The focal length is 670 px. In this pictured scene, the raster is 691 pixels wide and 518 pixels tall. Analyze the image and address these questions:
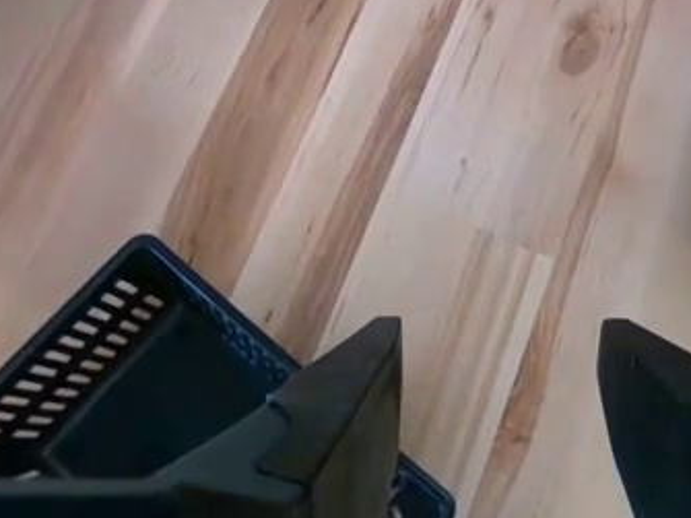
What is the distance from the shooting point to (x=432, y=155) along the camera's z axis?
1.051 ft

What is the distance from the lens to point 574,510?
29.0 cm

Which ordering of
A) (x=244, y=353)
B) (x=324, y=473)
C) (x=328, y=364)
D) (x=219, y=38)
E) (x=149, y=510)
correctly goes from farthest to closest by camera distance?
(x=219, y=38) → (x=244, y=353) → (x=328, y=364) → (x=324, y=473) → (x=149, y=510)

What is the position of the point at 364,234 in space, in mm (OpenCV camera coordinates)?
(10, -12, 315)

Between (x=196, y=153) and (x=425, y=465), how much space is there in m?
0.177

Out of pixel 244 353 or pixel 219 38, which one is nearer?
pixel 244 353

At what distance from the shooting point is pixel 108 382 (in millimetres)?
307

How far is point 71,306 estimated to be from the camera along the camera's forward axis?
25.8 centimetres

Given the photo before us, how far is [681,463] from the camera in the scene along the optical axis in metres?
0.073

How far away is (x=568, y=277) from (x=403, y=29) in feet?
0.486

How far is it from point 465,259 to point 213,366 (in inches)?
4.81

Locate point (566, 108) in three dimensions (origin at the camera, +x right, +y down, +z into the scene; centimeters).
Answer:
(11.1, -7.6, 32.1)

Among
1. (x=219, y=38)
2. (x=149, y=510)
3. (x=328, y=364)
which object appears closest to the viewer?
(x=149, y=510)

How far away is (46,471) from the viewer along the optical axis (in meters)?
0.304

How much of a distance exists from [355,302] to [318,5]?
150mm

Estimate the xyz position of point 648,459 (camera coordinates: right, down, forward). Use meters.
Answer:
(0.039, 0.026, 0.082)

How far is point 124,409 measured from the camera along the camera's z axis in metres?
0.306

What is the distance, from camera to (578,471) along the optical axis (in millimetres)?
292

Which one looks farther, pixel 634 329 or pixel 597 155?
pixel 597 155

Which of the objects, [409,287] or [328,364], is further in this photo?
[409,287]

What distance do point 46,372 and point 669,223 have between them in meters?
0.278

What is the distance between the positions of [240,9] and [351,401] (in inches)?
11.87

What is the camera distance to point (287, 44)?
33.3cm
